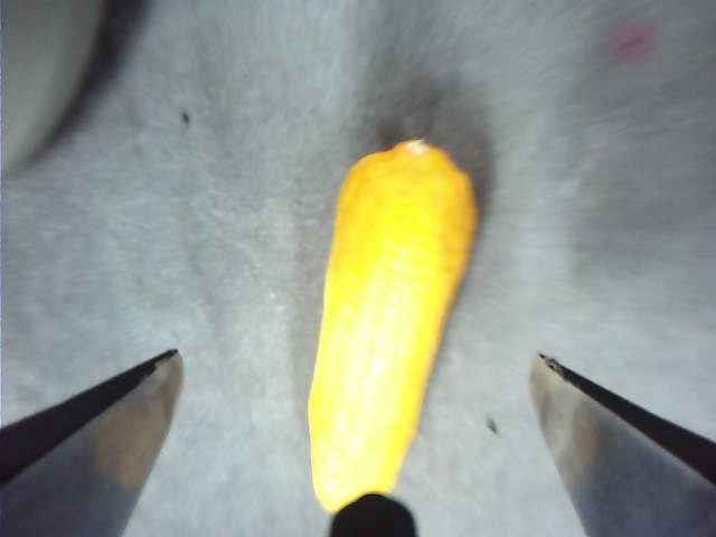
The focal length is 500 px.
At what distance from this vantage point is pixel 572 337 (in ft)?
0.577

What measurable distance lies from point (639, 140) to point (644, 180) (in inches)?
0.50

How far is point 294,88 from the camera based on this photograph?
19.1 centimetres

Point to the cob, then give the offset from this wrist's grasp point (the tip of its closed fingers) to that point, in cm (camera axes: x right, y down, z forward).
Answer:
(386, 323), offset (0.6, -0.8, 2.5)

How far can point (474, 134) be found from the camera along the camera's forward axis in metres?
0.174

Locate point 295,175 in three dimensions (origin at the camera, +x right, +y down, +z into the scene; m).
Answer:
(-0.028, -0.036, 0.198)

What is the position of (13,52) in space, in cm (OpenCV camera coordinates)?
(-11.5, -7.0, 16.3)

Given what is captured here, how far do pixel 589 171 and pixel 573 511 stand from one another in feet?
0.409

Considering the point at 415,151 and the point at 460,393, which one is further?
the point at 460,393

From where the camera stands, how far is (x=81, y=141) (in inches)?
9.00

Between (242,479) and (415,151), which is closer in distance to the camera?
(415,151)

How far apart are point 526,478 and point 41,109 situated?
0.741 feet

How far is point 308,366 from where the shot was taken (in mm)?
213

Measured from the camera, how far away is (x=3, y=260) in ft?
0.852

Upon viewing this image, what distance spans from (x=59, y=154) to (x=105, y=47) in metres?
0.055

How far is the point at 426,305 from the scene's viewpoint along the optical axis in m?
0.159

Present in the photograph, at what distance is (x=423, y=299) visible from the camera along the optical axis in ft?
0.516

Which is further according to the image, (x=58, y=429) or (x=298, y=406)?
(x=298, y=406)
